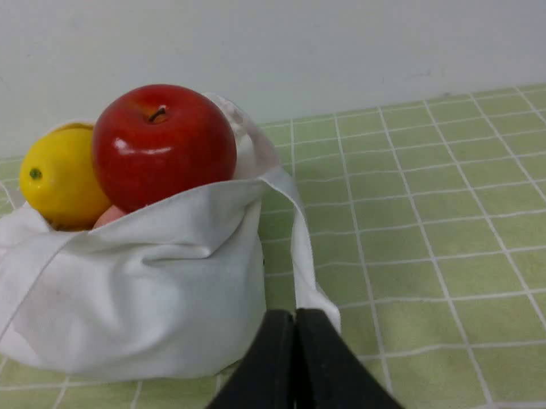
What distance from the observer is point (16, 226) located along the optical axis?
1.002 feet

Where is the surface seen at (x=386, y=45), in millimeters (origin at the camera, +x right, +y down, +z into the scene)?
(111, -156, 511)

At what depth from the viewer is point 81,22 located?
1.546 feet

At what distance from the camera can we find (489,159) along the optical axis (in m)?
0.455

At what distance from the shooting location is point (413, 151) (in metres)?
0.474

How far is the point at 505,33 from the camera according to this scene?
51.3 cm

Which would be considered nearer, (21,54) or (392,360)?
(392,360)

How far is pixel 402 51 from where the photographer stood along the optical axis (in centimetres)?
51.6

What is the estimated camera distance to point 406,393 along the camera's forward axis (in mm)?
274

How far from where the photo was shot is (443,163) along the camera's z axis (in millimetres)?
456

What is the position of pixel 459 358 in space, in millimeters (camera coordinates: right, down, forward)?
(105, 86, 291)

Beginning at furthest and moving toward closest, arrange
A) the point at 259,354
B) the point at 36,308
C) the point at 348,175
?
the point at 348,175 → the point at 36,308 → the point at 259,354

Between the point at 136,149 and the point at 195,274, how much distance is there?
73 millimetres

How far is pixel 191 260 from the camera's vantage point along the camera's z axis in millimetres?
276

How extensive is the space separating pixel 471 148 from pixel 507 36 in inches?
5.25

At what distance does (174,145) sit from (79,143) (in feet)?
0.293

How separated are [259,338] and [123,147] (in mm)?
193

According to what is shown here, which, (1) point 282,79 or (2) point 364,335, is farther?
(1) point 282,79

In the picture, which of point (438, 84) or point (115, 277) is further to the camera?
point (438, 84)

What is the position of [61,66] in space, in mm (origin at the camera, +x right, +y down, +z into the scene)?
(-205, -134, 499)

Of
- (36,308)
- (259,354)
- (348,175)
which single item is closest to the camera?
(259,354)

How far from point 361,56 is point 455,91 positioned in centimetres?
11.5

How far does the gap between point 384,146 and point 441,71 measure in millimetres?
117
